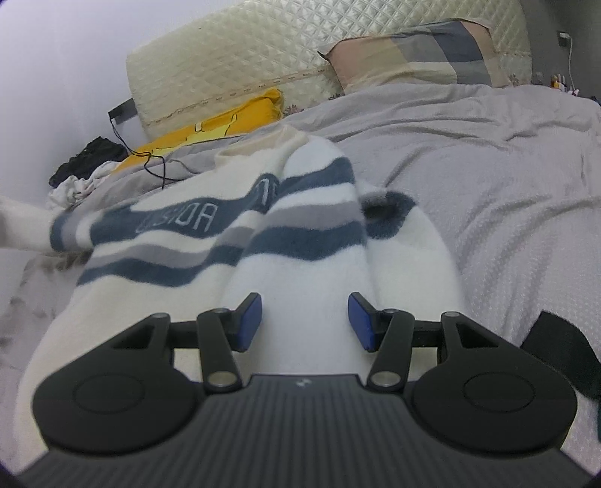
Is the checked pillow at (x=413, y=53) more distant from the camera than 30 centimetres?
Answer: Yes
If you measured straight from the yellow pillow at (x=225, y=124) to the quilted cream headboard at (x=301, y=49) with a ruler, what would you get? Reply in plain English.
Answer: It comes to 42.8 centimetres.
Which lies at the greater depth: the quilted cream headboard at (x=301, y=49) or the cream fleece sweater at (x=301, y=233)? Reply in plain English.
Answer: The farther one is the quilted cream headboard.
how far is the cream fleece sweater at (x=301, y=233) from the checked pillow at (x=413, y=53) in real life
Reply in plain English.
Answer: Roughly 88.7 centimetres in a straight line.
